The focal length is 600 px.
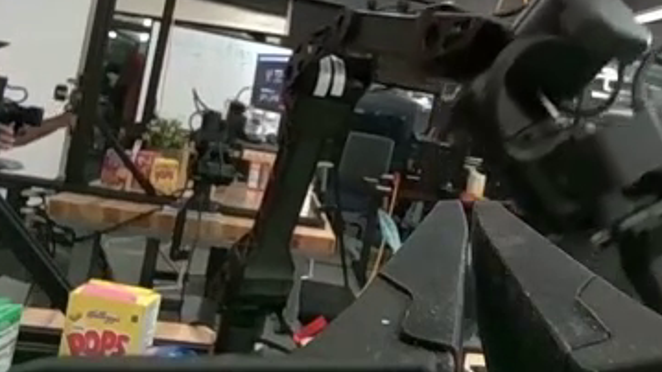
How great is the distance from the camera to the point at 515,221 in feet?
0.306

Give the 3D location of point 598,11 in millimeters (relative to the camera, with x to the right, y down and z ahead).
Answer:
(147, -96, 310)

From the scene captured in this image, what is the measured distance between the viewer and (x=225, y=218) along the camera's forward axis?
1920 mm

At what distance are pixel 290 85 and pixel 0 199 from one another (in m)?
0.377

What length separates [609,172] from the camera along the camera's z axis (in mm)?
307

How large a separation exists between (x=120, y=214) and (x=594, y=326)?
77.47 inches

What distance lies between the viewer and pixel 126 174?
2.180 metres

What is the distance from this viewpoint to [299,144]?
674 mm

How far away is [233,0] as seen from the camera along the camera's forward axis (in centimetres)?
531.1

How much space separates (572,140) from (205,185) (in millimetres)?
1758

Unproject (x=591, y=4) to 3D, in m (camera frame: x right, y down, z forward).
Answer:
(0.143, -0.100, 0.311)

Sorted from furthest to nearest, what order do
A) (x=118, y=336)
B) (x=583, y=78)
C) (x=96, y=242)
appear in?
(x=96, y=242) → (x=118, y=336) → (x=583, y=78)

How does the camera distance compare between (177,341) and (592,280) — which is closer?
(592,280)

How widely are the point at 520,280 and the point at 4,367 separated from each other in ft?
1.949

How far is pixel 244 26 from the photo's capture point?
530.6cm

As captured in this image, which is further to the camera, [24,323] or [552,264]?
[24,323]

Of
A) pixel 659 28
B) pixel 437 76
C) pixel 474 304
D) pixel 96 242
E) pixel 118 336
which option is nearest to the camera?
pixel 474 304

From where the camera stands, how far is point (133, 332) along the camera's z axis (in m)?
0.629

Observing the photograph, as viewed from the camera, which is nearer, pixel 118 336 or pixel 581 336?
pixel 581 336

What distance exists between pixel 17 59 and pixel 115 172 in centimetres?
200.6

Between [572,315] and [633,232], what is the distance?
0.296 metres

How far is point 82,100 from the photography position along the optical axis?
2.110m

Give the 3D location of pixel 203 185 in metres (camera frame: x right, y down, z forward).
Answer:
(-0.393, -0.008, 2.004)
